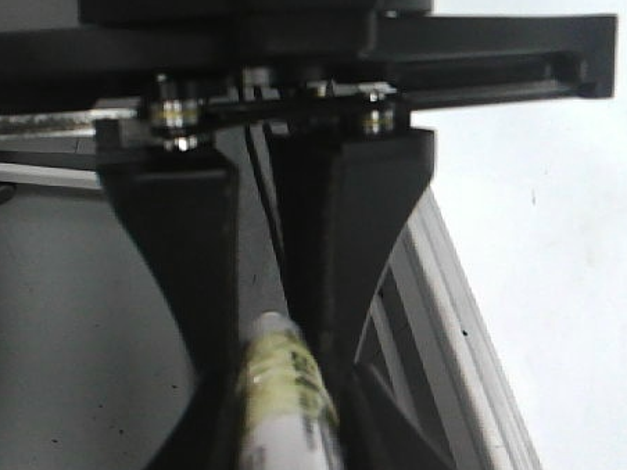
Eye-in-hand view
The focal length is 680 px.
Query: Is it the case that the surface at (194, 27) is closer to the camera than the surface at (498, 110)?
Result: yep
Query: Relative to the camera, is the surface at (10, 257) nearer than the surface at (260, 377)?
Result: nope
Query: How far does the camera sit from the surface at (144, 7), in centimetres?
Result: 10.6 cm
